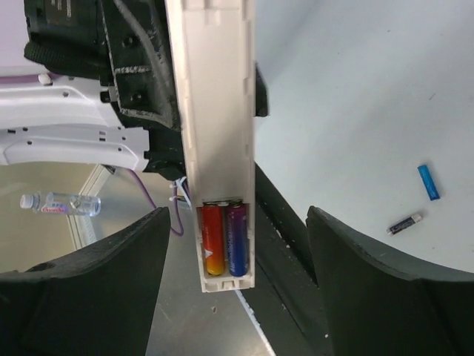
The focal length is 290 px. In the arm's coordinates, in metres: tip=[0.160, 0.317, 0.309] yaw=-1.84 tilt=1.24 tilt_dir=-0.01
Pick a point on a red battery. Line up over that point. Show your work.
Red battery: pixel (211, 213)
Where the gripper would land: (237, 212)
Error right in the image ≈ -0.002 m
Error up in the image ≈ -0.003 m
Image right, in the arm's axes = (cos(yaw), sin(yaw)) = (cos(-1.84), sin(-1.84)) = (-0.266, -0.964)
Image up, in the arm's axes = (-sin(yaw), cos(yaw)) = (0.964, -0.266)
Move = error right · image right + error up · image up = -0.002 · (-0.266, -0.964) + (-0.003) · (0.964, -0.266) = (-0.002, 0.003) m
Target = tip + move = (0.160, 0.317) + (-0.002, 0.003) = (0.158, 0.320) m
Length of the move = √((-0.002)² + 0.003²) = 0.004 m
Lined up already (within 0.02 m)? 0.004 < 0.02, so yes
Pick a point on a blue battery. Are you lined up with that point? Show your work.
Blue battery: pixel (235, 211)
Where the gripper would land: (237, 212)
Error right in the image ≈ 0.007 m
Error up in the image ≈ -0.002 m
Image right, in the arm's axes = (cos(yaw), sin(yaw)) = (cos(-1.84), sin(-1.84)) = (-0.266, -0.964)
Image up, in the arm's axes = (-sin(yaw), cos(yaw)) = (0.964, -0.266)
Move = error right · image right + error up · image up = 0.007 · (-0.266, -0.964) + (-0.002) · (0.964, -0.266) = (-0.004, -0.006) m
Target = tip + move = (0.160, 0.317) + (-0.004, -0.006) = (0.156, 0.311) m
Length of the move = √((-0.004)² + (-0.006)²) = 0.007 m
Lined up (within 0.02 m)? 0.007 < 0.02, so yes
